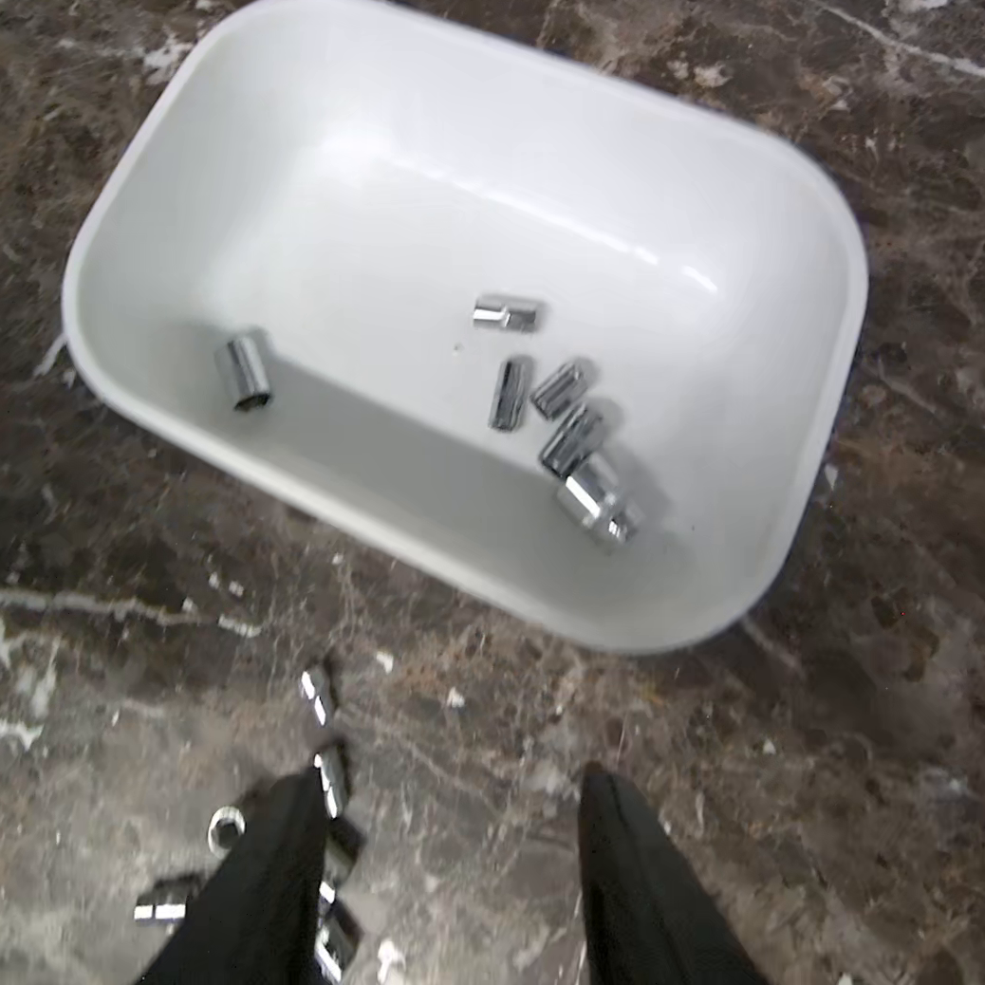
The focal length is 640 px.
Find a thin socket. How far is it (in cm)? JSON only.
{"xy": [518, 372], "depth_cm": 25.7}
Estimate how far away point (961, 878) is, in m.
0.210
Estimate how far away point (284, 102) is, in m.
0.268
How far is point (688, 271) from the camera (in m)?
0.261
